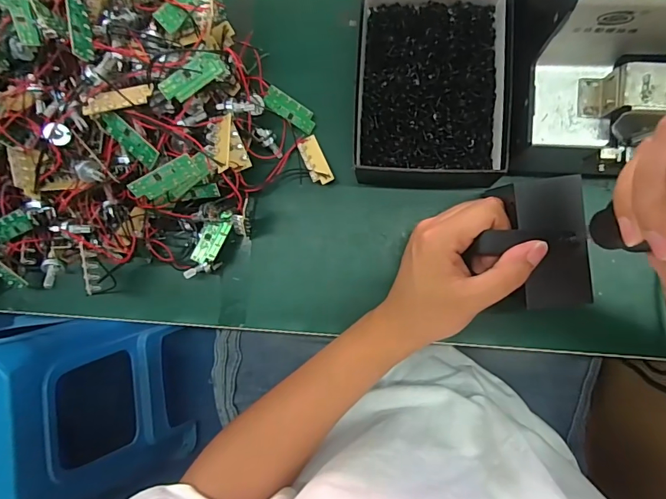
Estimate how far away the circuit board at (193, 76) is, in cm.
30.2
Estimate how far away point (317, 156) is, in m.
0.361
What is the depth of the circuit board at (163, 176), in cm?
30.9
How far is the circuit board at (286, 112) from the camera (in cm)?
37.0
